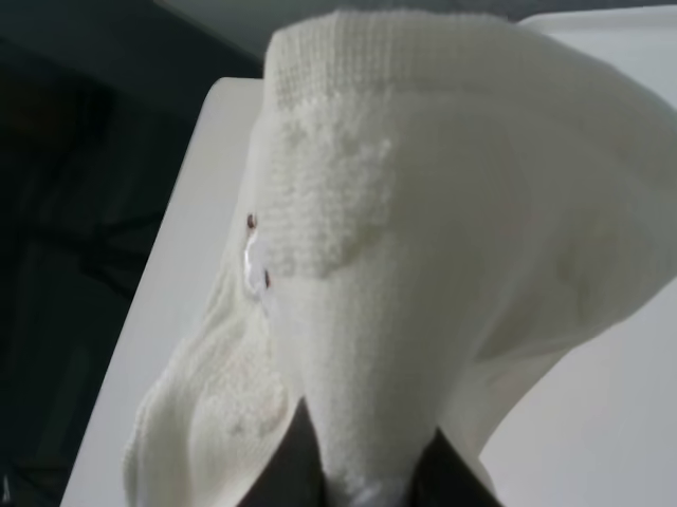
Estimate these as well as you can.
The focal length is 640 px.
the spot at pixel (561,468) or the spot at pixel (2,87) nearer camera:
spot at pixel (561,468)
the spot at pixel (535,484) or the spot at pixel (217,157) nearer camera:
spot at pixel (535,484)
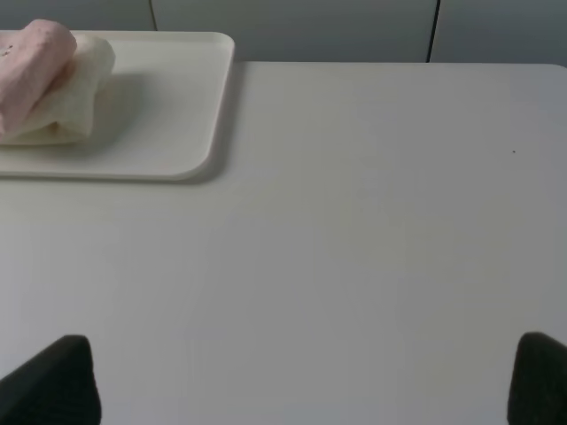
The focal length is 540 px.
the spot at pixel (128,176) or the spot at pixel (359,356) nearer camera:
spot at pixel (359,356)
the spot at pixel (425,148) or the spot at pixel (113,297) nearer camera:
spot at pixel (113,297)
